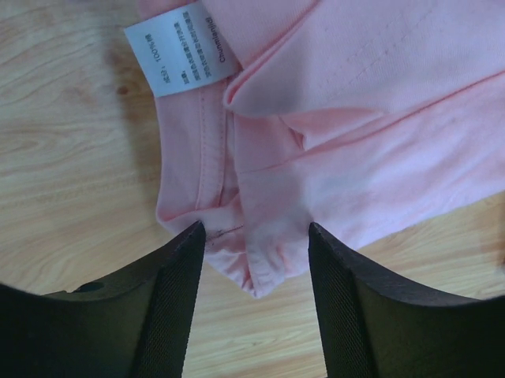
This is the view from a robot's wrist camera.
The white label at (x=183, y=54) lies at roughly 10.5 centimeters from the camera.
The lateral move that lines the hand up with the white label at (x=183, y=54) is 2.4 centimeters left.
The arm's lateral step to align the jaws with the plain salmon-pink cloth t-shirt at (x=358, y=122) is 4.0 centimeters right.
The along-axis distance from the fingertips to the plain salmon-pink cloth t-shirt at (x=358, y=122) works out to 1.7 centimeters.
